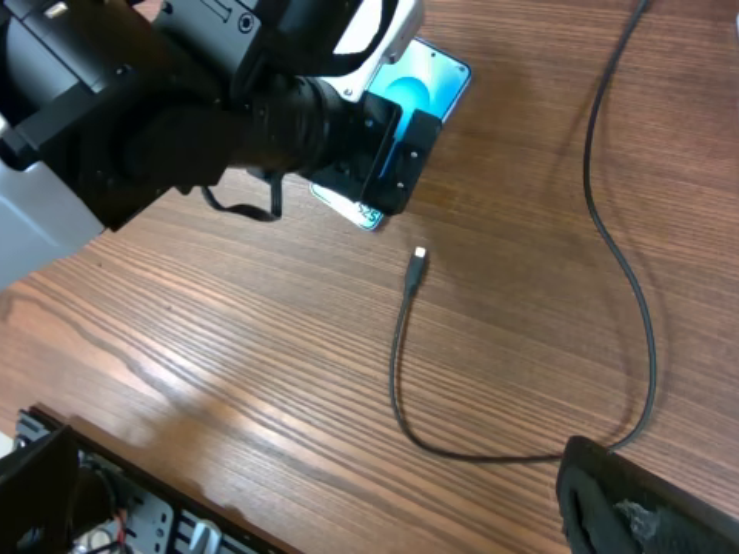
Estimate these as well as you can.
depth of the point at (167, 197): 48 centimetres.
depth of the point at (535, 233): 38 centimetres.
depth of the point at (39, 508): 8 centimetres.
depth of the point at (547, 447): 39 centimetres.
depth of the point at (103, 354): 52 centimetres.
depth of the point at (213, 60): 19 centimetres.
